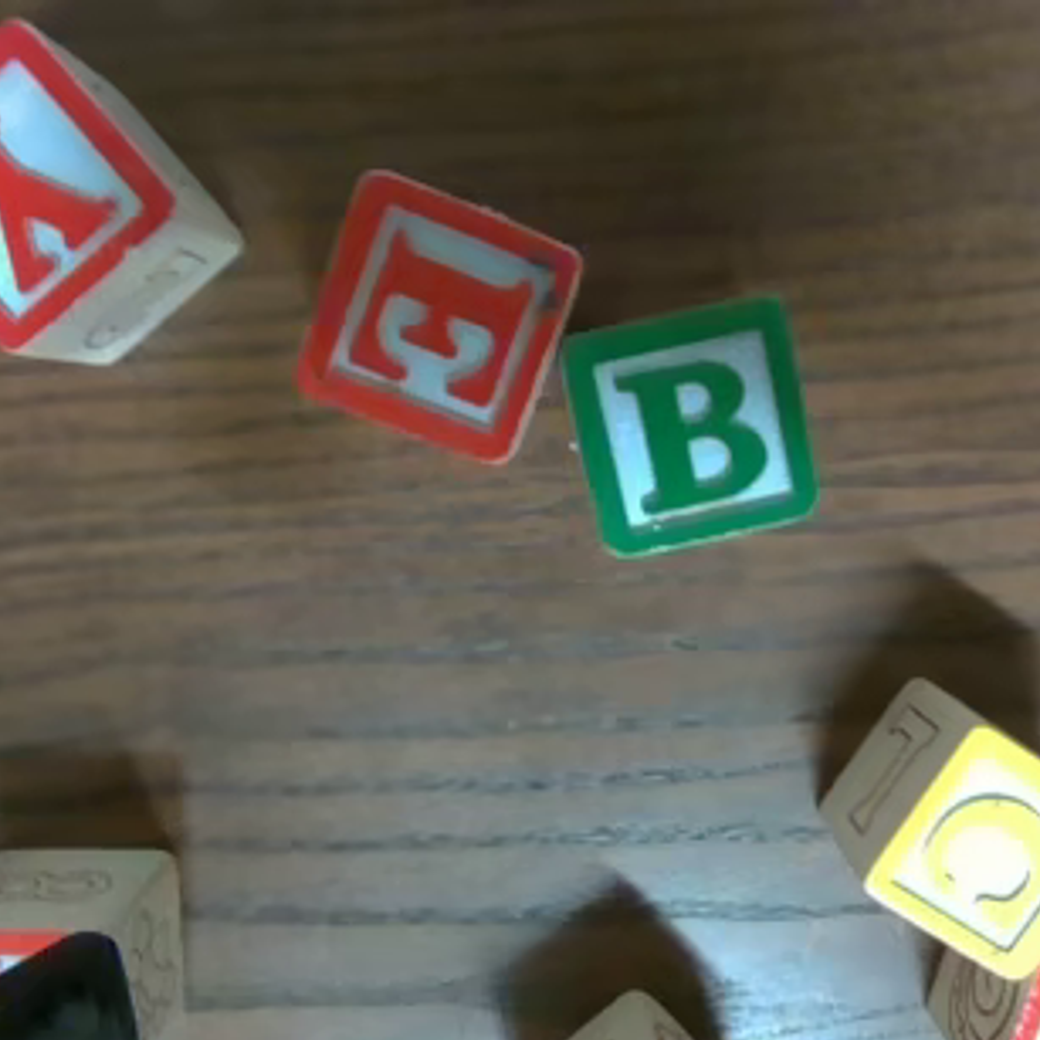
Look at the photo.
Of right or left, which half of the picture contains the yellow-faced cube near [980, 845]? right
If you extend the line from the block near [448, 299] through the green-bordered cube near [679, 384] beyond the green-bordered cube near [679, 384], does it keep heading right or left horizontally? right
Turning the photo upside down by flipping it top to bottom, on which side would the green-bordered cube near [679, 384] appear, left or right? right
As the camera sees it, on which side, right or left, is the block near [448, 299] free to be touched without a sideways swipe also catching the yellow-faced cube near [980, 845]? left
